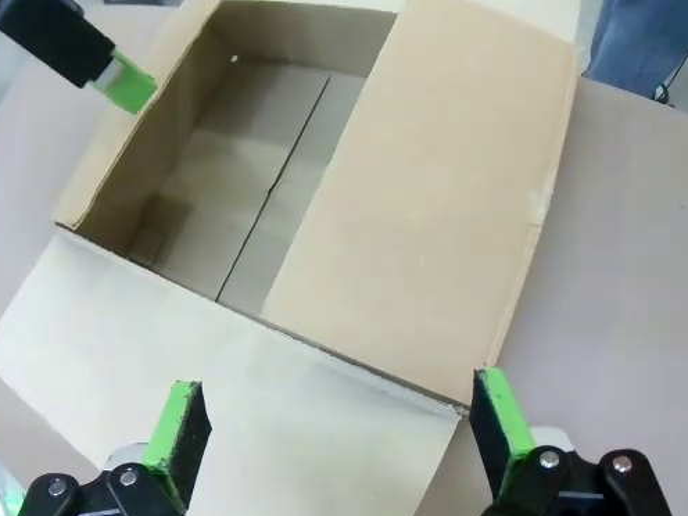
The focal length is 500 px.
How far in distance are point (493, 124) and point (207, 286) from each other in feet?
0.900

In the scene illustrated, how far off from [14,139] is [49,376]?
1.500 feet

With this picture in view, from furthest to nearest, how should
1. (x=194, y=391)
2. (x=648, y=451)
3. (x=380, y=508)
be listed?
(x=648, y=451), (x=380, y=508), (x=194, y=391)

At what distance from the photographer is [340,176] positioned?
0.275 m

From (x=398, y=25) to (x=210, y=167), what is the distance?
0.803 ft

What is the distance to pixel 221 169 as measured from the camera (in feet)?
1.516

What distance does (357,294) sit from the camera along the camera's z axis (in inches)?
10.23

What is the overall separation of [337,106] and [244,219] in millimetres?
135

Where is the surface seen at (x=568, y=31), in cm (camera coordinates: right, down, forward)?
(16.1, -15.9, 30.8)

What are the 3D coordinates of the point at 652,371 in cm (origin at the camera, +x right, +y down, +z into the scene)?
(22.7, 8.4, 31.6)

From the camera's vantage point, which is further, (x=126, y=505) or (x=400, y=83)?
(x=400, y=83)

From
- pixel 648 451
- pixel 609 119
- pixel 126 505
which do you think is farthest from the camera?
pixel 609 119

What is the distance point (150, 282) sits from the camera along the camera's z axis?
329 millimetres

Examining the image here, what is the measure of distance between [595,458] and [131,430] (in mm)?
315

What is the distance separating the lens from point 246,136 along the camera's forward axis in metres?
0.466

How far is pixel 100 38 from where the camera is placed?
0.194 m

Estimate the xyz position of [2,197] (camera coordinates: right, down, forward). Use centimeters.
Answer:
(-45.3, -7.8, 55.7)

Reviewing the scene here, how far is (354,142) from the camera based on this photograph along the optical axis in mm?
279

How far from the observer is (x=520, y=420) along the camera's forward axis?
0.368 feet

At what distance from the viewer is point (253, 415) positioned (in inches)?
10.80

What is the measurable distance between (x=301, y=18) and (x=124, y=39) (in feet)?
1.075

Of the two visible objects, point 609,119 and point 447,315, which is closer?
point 447,315

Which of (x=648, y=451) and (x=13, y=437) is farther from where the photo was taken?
(x=13, y=437)
